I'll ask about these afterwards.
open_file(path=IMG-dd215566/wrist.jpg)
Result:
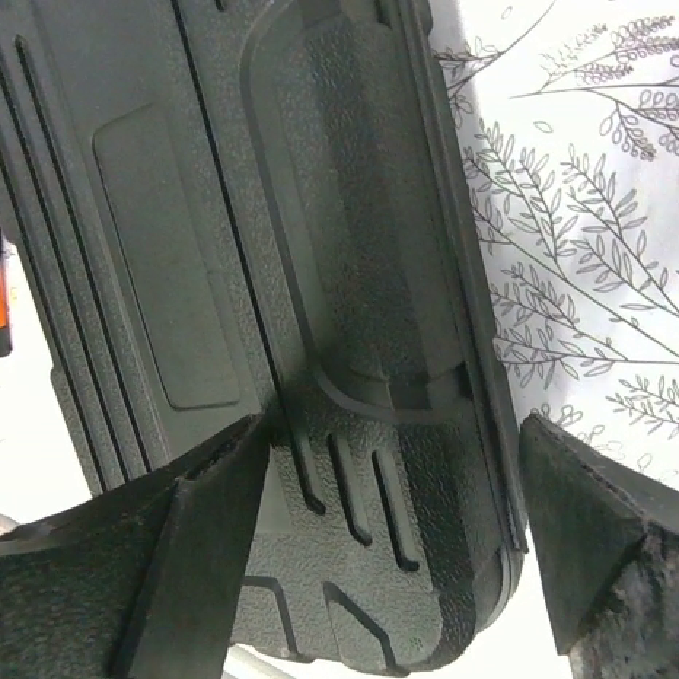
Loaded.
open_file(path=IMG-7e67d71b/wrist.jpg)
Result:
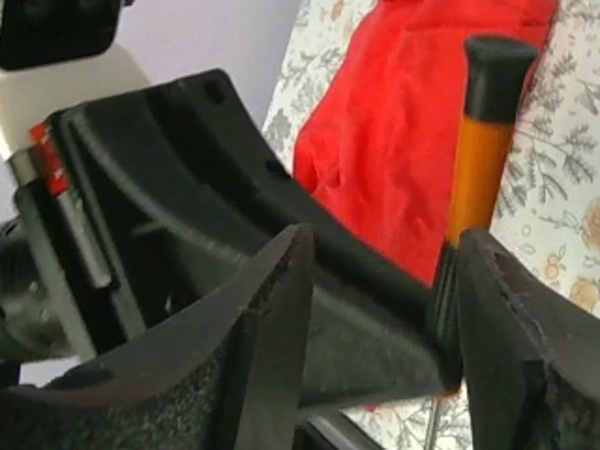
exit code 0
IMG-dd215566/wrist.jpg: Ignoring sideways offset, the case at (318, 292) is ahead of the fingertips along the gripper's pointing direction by 1.5 cm.
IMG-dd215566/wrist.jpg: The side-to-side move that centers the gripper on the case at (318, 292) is 1.7 cm left.
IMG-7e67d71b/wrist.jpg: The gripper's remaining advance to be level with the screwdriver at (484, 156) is 1.8 cm.
